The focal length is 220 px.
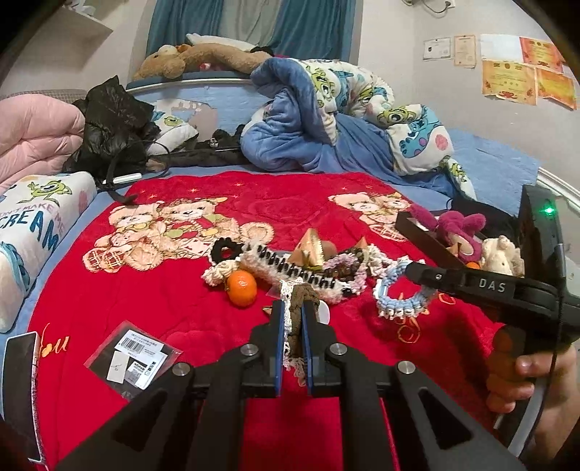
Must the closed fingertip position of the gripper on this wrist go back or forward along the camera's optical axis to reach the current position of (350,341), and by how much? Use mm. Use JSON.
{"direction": "forward", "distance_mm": 79}

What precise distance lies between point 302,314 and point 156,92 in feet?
4.80

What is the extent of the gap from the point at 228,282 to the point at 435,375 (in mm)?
246

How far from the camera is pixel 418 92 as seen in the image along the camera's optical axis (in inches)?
43.37

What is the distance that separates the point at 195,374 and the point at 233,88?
138.3cm

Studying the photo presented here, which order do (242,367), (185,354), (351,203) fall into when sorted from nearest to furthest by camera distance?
(242,367), (185,354), (351,203)

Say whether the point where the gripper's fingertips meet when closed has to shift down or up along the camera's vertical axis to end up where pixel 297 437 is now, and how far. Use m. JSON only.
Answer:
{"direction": "down", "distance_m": 0.106}

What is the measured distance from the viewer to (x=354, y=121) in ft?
3.05

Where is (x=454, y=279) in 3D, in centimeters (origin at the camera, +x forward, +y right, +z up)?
(13.6, 12.6, -2.4)

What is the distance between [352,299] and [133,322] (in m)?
0.26

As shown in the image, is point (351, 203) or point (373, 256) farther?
point (351, 203)

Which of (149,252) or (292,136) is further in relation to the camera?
(292,136)

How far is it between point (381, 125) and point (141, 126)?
122.6 cm

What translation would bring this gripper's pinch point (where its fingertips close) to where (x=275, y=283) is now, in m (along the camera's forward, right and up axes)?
(0.116, -0.016, -0.005)

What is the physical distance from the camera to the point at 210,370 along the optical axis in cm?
6.8

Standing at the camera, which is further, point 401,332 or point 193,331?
point 401,332

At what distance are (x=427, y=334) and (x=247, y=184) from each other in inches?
23.57

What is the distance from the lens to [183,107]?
39.70 inches

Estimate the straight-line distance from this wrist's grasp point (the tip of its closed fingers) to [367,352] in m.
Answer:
0.12

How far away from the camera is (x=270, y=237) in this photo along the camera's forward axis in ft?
1.26

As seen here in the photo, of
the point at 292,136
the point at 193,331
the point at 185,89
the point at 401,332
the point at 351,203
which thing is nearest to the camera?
the point at 193,331

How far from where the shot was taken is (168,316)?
0.672 feet

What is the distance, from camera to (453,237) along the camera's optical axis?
1.110 feet

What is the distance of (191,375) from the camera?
6.2 cm

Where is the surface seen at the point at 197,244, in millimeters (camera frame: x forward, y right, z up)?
(333, -147, 5)

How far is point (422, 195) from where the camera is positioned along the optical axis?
2.615ft

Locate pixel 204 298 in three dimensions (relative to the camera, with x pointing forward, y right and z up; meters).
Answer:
(0.236, -0.097, -0.058)
